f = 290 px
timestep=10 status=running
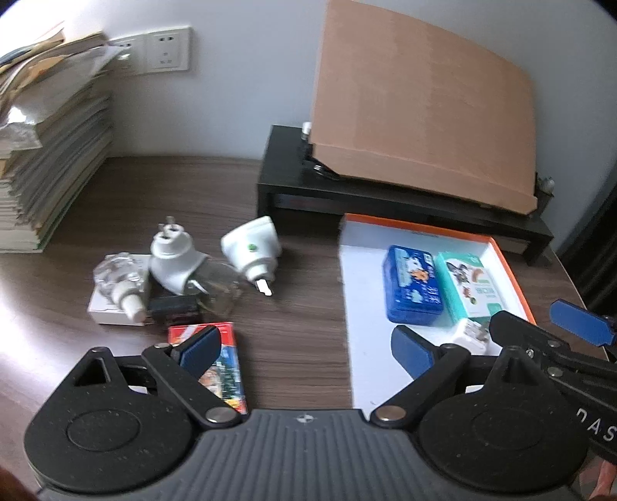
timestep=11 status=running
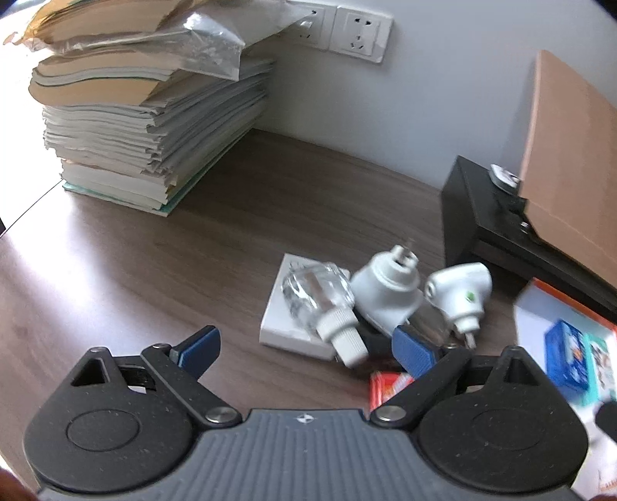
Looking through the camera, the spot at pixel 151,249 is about 25.7 centimetres away.
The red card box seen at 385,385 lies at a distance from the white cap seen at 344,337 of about 5.3 centimetres.
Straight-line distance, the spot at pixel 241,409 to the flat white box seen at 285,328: 6.7 centimetres.
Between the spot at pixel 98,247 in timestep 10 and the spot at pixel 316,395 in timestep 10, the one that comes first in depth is the spot at pixel 316,395 in timestep 10.
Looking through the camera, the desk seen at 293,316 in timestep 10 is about 28.8 centimetres away.
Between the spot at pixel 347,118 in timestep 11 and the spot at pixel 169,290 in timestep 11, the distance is 37.7 centimetres.
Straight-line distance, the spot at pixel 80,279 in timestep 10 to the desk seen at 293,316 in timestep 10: 26.2 centimetres.
